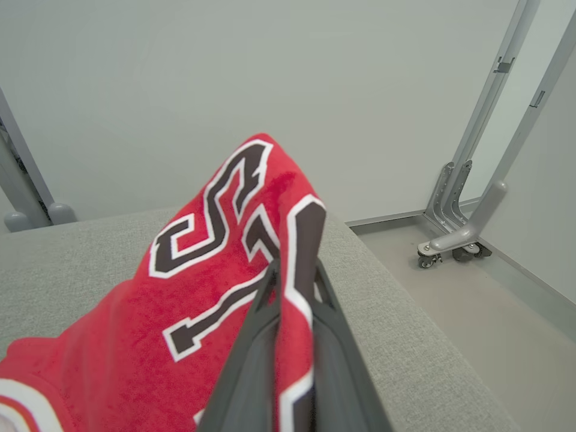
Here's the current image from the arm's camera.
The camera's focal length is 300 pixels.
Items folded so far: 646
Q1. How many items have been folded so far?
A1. 646 items.

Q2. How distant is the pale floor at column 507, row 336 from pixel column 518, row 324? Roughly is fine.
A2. 0.05m

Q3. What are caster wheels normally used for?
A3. They let furniture or equipment be rolled across the floor.

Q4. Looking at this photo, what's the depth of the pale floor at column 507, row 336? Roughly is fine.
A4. 0.62m

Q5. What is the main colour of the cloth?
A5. The cloth is mainly red.

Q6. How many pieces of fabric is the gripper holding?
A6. Just one.

